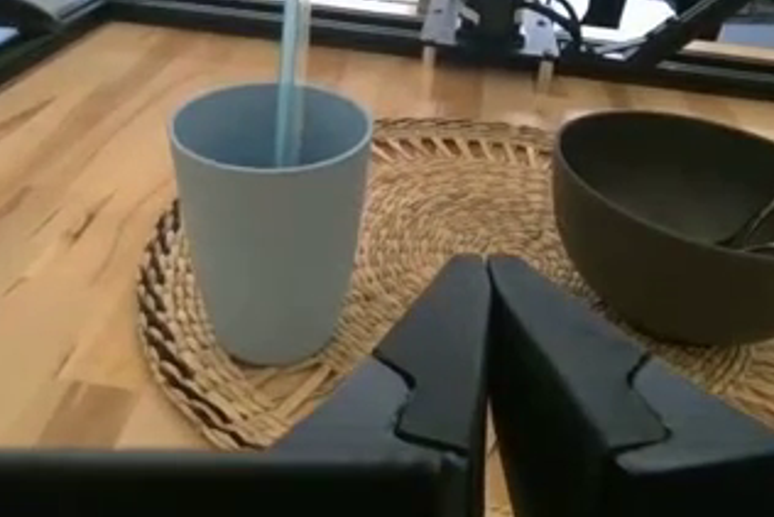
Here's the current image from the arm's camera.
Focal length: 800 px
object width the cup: 2.6 inches
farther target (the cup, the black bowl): The black bowl
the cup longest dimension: 4.7 inches
